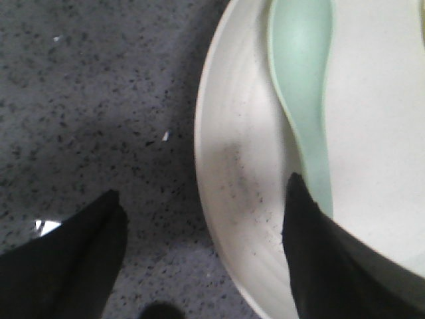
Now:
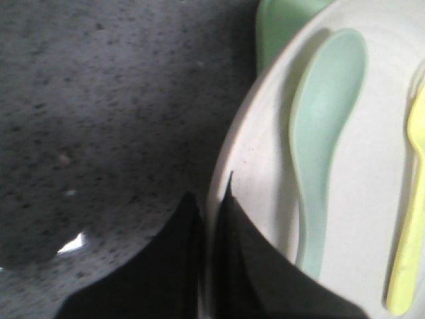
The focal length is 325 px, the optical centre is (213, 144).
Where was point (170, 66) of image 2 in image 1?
out of view
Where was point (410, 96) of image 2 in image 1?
out of view
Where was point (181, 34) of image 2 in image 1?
out of view
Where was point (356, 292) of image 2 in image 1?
out of view
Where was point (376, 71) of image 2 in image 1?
out of view
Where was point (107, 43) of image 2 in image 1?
out of view
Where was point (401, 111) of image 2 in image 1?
out of view
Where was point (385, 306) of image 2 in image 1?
out of view
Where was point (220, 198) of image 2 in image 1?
moved
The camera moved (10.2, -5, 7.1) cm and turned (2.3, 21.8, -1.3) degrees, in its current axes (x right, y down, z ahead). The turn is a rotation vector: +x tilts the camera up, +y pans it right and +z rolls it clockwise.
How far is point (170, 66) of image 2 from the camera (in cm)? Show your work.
In image 1: out of view, so can't triangulate
Depth by eye ≈ 18.8 cm
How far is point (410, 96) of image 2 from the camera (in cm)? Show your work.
In image 1: out of view, so can't triangulate
Depth by eye ≈ 20.2 cm
